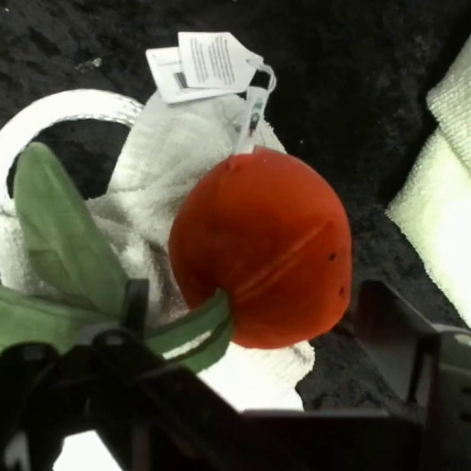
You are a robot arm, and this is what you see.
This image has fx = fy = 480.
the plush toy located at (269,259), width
approximately 7.9 cm
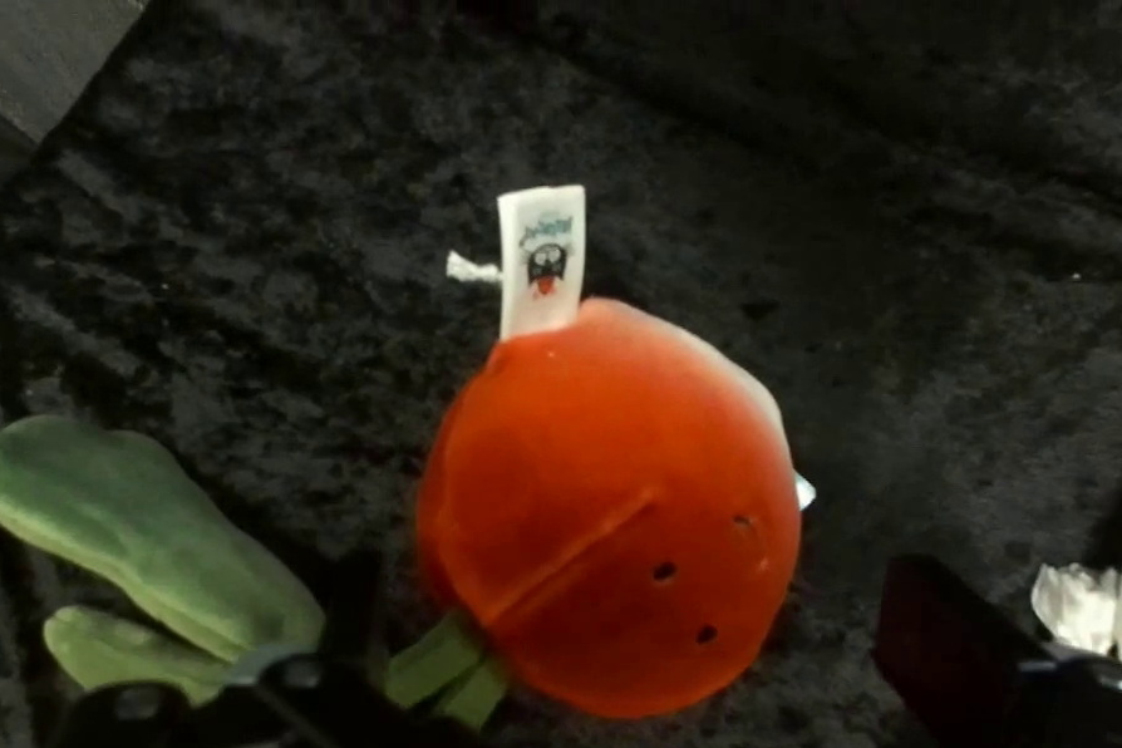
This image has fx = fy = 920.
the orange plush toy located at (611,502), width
approximately 6.6 cm
